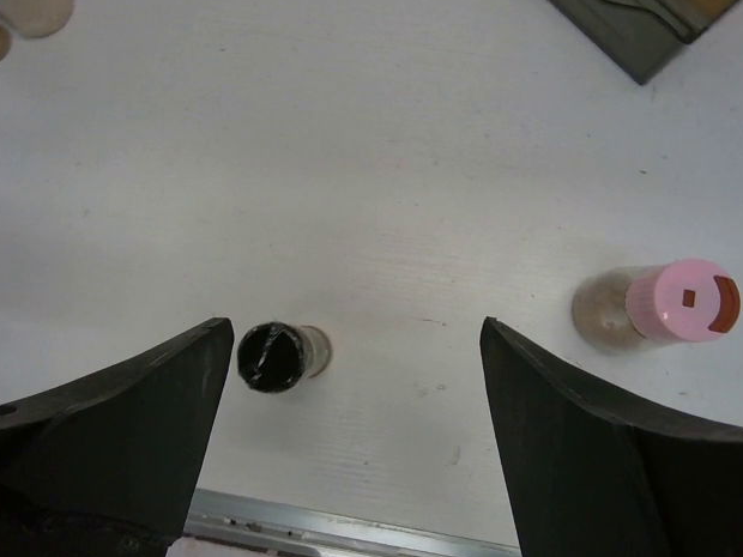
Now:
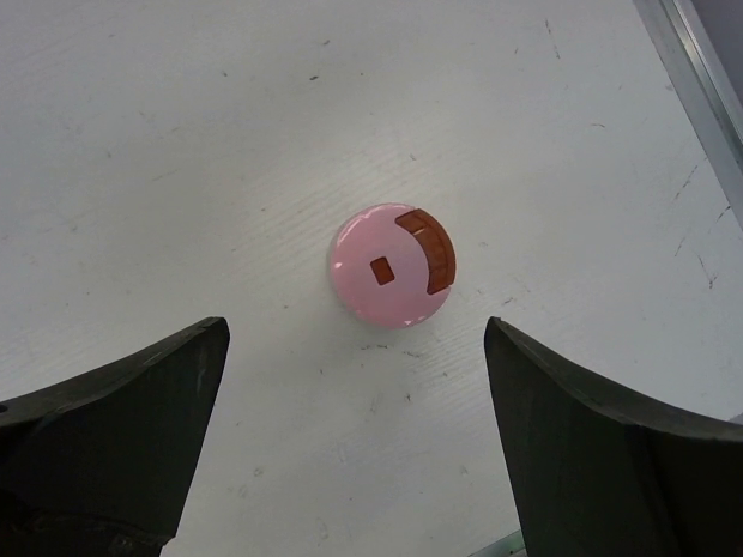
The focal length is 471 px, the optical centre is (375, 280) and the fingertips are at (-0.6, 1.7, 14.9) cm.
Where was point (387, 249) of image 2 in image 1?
[699, 288]
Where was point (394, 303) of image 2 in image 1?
[684, 321]
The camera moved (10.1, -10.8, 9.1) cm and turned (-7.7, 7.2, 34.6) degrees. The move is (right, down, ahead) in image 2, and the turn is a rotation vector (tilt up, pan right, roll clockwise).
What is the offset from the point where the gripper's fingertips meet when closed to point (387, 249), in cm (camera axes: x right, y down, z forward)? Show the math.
Match in image 1: (699, 288)
Lens distortion: small
With the camera's turn undone = (699, 288) rotated by (7.7, -7.2, -34.6) degrees = (562, 68)
Shift in y = 68 - 249 = -181 px
Pixels from centre = 68 - 280 = -212 px
Depth = (focal length * move down - pixels from centre * move ahead) / shift = (471 * (-10.8) - (-212) * 9.1) / (-181) = (-5086.8 - (-1929.2)) / (-181) = -3157.6 / (-181) = 17.4 cm
Right of the camera = (x - centre x) * depth / focal length = (387 - 375) * 17.4 / 471 = 0.4 cm
Down from the camera = (y - centre y) * depth / focal length = (249 - 280) * 17.4 / 471 = -1.1 cm
From the fingertips = (right, down, depth) - fingertips = (0.4, -1.1, 17.4) - (-0.6, 1.7, 14.9) = (1.0, -2.8, 2.5) cm
Between the fingers? no
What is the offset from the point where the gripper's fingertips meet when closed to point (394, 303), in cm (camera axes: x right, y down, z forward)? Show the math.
Match in image 1: (684, 321)
Lens distortion: small
With the camera's turn undone = (684, 321) rotated by (7.7, -7.2, -34.6) degrees = (567, 103)
Shift in y = 103 - 303 = -200 px
Pixels from centre = 103 - 280 = -177 px
Depth = (focal length * move down - pixels from centre * move ahead) / shift = (471 * (-10.8) - (-177) * 9.1) / (-200) = (-5086.8 - (-1610.7)) / (-200) = -3476.1 / (-200) = 17.4 cm
Right of the camera = (x - centre x) * depth / focal length = (394 - 375) * 17.4 / 471 = 0.7 cm
Down from the camera = (y - centre y) * depth / focal length = (303 - 280) * 17.4 / 471 = 0.8 cm
From the fingertips = (right, down, depth) - fingertips = (0.7, 0.8, 17.4) - (-0.6, 1.7, 14.9) = (1.3, -0.9, 2.5) cm
Between the fingers? no
